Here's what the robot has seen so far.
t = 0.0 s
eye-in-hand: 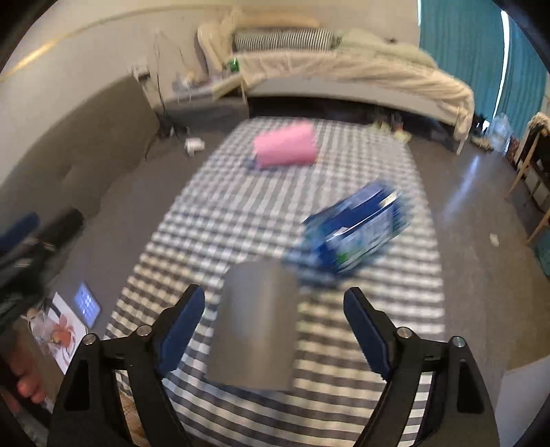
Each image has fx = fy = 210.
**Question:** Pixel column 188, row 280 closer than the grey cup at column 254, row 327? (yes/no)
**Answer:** No.

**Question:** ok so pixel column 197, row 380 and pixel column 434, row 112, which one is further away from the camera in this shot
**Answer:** pixel column 434, row 112

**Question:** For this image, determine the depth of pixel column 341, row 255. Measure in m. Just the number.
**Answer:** 0.177

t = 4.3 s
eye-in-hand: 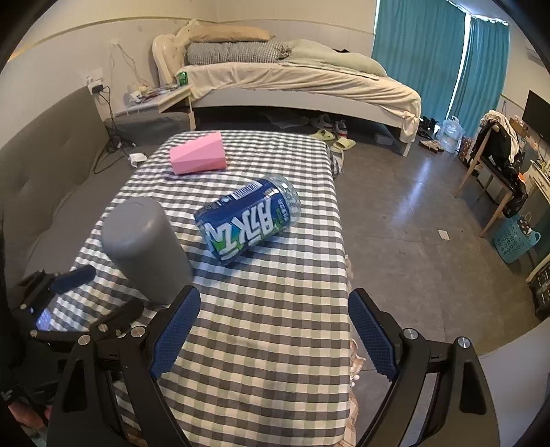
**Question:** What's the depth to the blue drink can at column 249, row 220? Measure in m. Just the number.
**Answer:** 0.210

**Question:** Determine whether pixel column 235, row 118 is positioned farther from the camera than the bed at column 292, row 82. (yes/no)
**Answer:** Yes.

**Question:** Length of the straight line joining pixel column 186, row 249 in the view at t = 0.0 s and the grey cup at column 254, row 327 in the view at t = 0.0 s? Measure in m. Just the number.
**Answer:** 0.195

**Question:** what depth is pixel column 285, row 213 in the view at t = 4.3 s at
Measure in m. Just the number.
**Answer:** 0.229

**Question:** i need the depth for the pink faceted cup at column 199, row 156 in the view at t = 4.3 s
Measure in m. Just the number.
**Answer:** 0.327

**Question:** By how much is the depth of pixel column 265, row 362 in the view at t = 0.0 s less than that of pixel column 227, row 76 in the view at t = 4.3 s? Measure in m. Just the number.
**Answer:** 1.176

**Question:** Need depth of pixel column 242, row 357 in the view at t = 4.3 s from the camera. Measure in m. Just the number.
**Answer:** 0.173

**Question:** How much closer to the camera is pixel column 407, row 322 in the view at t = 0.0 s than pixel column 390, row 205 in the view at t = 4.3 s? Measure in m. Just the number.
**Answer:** 0.924

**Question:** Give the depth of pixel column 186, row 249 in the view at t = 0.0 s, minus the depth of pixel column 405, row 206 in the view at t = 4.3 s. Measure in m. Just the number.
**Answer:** -0.842

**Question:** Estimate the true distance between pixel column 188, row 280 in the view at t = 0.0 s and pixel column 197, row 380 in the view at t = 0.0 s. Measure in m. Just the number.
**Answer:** 0.119

